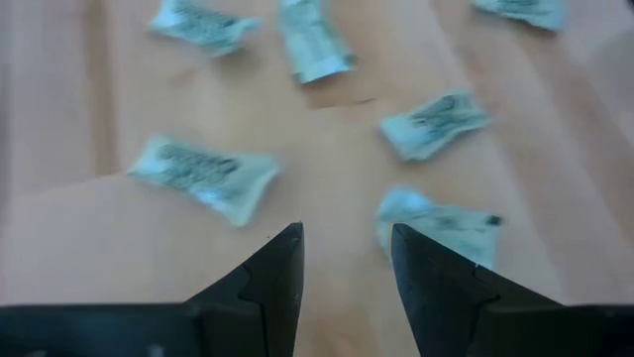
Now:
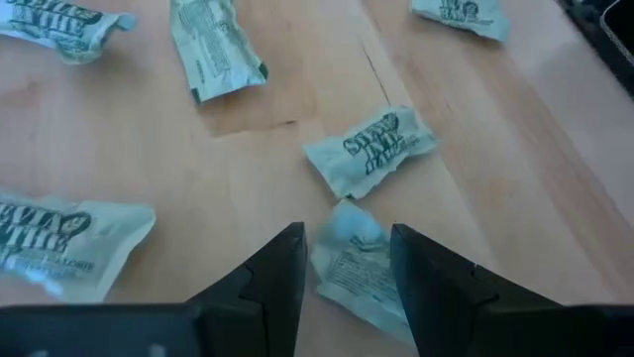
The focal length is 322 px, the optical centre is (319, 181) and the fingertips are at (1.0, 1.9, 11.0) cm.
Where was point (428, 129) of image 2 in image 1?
[480, 109]
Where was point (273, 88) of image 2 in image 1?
[355, 73]
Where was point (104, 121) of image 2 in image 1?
[237, 96]
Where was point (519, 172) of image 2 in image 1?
[558, 145]
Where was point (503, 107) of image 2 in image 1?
[551, 90]
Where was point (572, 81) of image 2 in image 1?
[626, 66]
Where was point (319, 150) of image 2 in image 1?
[390, 124]
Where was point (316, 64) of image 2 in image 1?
[389, 54]
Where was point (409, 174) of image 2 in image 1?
[461, 144]
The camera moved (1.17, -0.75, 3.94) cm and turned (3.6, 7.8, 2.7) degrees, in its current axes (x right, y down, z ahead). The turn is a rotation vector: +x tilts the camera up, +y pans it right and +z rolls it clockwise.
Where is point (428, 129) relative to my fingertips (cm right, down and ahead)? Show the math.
Match in image 1: (480, 109)
Lens distortion: small
Without the rotation = (480, 109) rotated by (-3.6, -7.8, -2.7) degrees = (424, 127)
Disparity in x = 424 - 428 = -4 px, too small to triangulate
Estimated depth ~ 13.7 cm
Right of the camera = (x - centre x) * depth / focal length = (428 - 319) * 13.7 / 322 = 4.6 cm
Down from the camera = (y - centre y) * depth / focal length = (129 - 181) * 13.7 / 322 = -2.2 cm
Offset = (right, down, depth) - fingertips = (4.6, -2.2, 13.7) - (1.0, 1.9, 11.0) = (3.6, -4.1, 2.7) cm
Would the fingertips close on that exact spot? no
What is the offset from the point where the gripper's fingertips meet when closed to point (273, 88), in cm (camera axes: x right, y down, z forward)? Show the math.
Match in image 1: (355, 73)
Lens distortion: small
Without the rotation = (355, 73) rotated by (-3.6, -7.8, -2.7) degrees = (306, 95)
Disparity in x = 306 - 273 = 33 px
Pixels from centre = 306 - 319 = -13 px
Depth = (focal length * move right - pixels from centre * move ahead) / disparity = (322 * 1.17 - (-13) * 3.94) / 33 = (376.74 - (-51.22)) / 33 = 427.96 / 33 = 13.0 cm
Right of the camera = (x - centre x) * depth / focal length = (273 - 319) * 13.0 / 322 = -1.9 cm
Down from the camera = (y - centre y) * depth / focal length = (88 - 181) * 13.0 / 322 = -3.8 cm
Offset = (right, down, depth) - fingertips = (-1.9, -3.8, 13.0) - (1.0, 1.9, 11.0) = (-2.9, -5.7, 2.0) cm
Would the fingertips close on that exact spot? no
